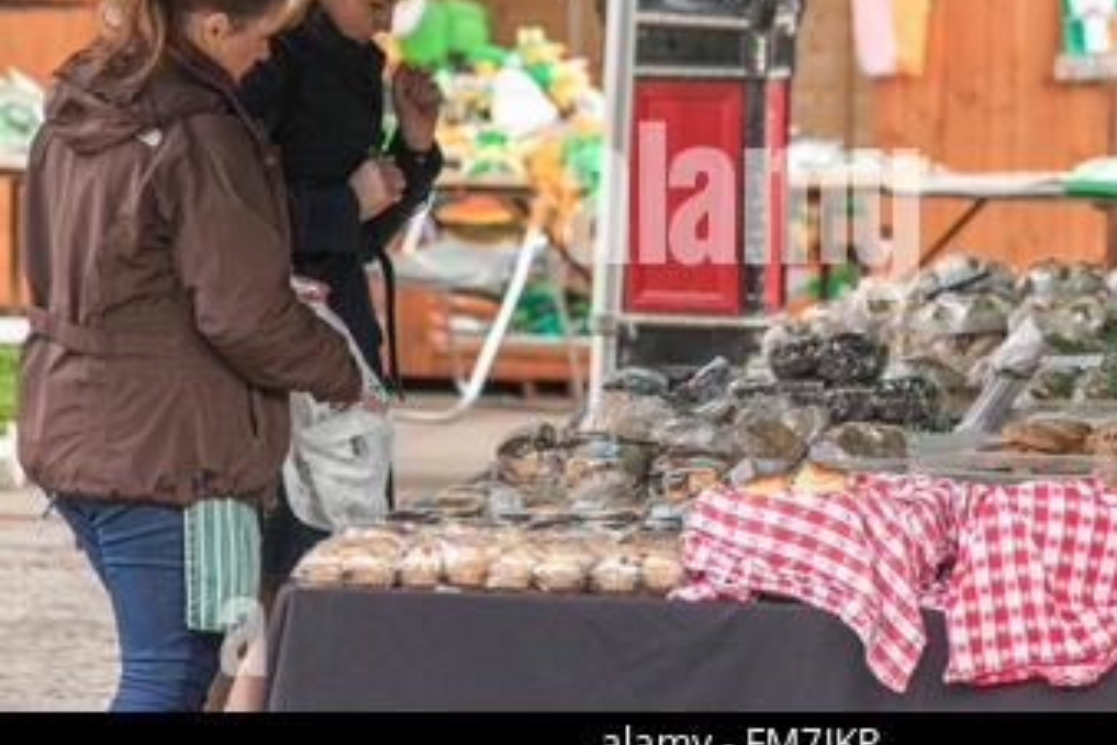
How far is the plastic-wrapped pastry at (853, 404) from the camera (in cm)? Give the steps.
Endpoints: (826, 404), (874, 404)
Physical span ≈ 9.6 cm
Span in pixels = 874 − 826 = 48 px
Focal length ≈ 4770 px
Depth = focal length × physical span ÷ span in pixels = 4770 × 9.6 ÷ 48 = 954.0 cm
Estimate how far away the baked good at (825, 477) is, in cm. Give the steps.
Endpoints: (793, 475), (852, 477)
Physical span ≈ 10.0 cm
Span in pixels = √((852 − 793)² + (477 − 475)²) = 59 px
Depth = focal length × physical span ÷ span in pixels = 4770 × 10.0 ÷ 59 = 808.5 cm
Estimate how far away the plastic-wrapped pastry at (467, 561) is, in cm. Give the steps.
Endpoints: (440, 556), (494, 556)
Physical span ≈ 8.5 cm
Span in pixels = 494 − 440 = 54 px
Depth = focal length × physical span ÷ span in pixels = 4770 × 8.5 ÷ 54 = 750.8 cm
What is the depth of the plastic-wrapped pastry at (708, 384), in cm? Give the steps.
Endpoints: (679, 402), (733, 365)
Physical span ≈ 13.9 cm
Span in pixels = √((733 − 679)² + (402 − 365)²) = 65 px
Depth = focal length × physical span ÷ span in pixels = 4770 × 13.9 ÷ 65 = 1020.0 cm
